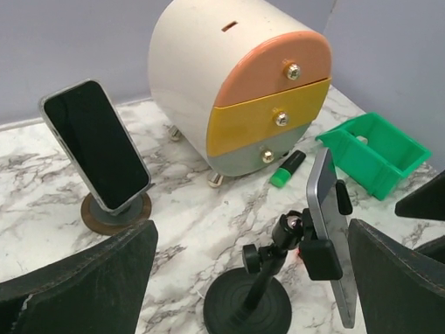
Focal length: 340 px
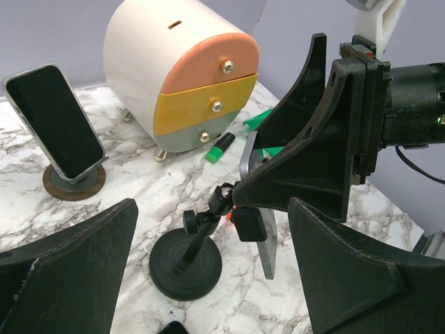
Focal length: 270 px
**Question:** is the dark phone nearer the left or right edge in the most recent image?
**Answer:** left

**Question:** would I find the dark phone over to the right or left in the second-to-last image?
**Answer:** left

